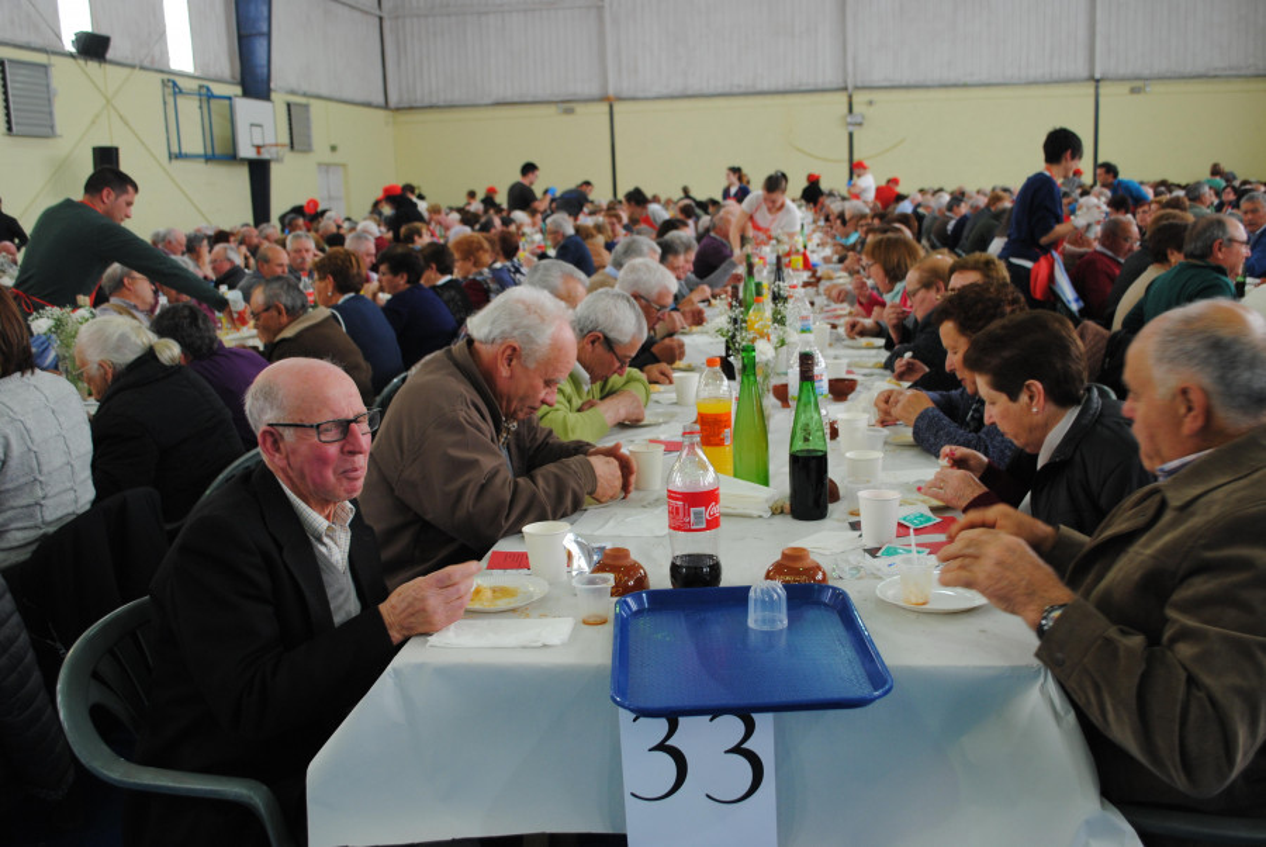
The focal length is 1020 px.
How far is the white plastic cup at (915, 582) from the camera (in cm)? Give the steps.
Edge pixels: (916, 552), (916, 605)
Actual span ~ 8.7 cm
Span in pixels = 605 - 552 = 53 px
Distance = focal length * actual span / span in pixels = 1020 * 8.7 / 53 = 167.4 cm
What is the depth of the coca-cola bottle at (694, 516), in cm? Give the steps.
Edge pixels: (692, 424), (695, 587)
Actual span ~ 28.7 cm
Span in pixels = sqrt((695 - 692)**2 + (587 - 424)**2) = 163 px
Distance = focal length * actual span / span in pixels = 1020 * 28.7 / 163 = 179.6 cm
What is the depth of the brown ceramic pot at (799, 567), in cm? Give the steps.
Edge pixels: (764, 576), (827, 576)
Actual span ~ 10.9 cm
Span in pixels = 827 - 764 = 63 px
Distance = focal length * actual span / span in pixels = 1020 * 10.9 / 63 = 176.5 cm
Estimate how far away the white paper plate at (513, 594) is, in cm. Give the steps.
Edge pixels: (472, 590), (548, 590)
Actual span ~ 13.5 cm
Span in pixels = 548 - 472 = 76 px
Distance = focal length * actual span / span in pixels = 1020 * 13.5 / 76 = 181.2 cm
